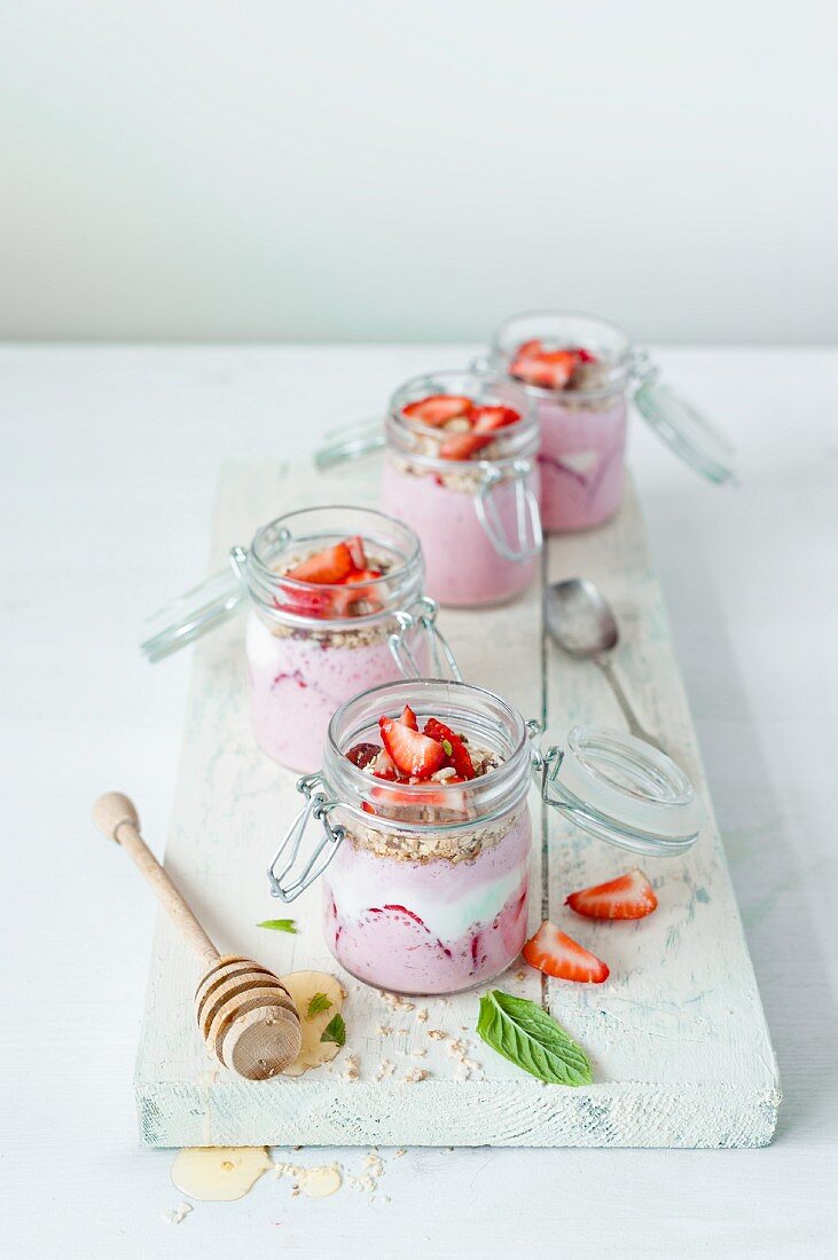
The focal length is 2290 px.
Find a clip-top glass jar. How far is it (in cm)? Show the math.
Location: (461, 834)
Opposite edges: (276, 895), (673, 763)
Size in pixels = sqrt((673 - 276)^2 + (895 - 763)^2) = 418 px
Actual size ≈ 15.9 cm
Depth = focal length * actual size / size in pixels = 2290 * 15.9 / 418 = 87.1 cm
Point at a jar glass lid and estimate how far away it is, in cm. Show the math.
Location: (623, 792)
Opposite edges: (548, 753), (697, 833)
Size in pixels = sqrt((697 - 548)^2 + (833 - 753)^2) = 169 px
Actual size ≈ 6.7 cm
Depth = focal length * actual size / size in pixels = 2290 * 6.7 / 169 = 90.8 cm
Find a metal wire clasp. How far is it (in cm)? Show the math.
Location: (295, 842)
Opposite edges: (287, 899), (319, 776)
Size in pixels = sqrt((319 - 287)^2 + (899 - 776)^2) = 127 px
Actual size ≈ 4.9 cm
Depth = focal length * actual size / size in pixels = 2290 * 4.9 / 127 = 88.4 cm
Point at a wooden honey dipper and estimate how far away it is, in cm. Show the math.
Location: (229, 981)
Opposite edges: (103, 796), (280, 1071)
Size in pixels = sqrt((280 - 103)^2 + (1071 - 796)^2) = 327 px
Actual size ≈ 12.0 cm
Depth = focal length * actual size / size in pixels = 2290 * 12.0 / 327 = 84.0 cm
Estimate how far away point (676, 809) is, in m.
0.92
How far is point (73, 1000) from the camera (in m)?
0.92
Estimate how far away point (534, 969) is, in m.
0.90
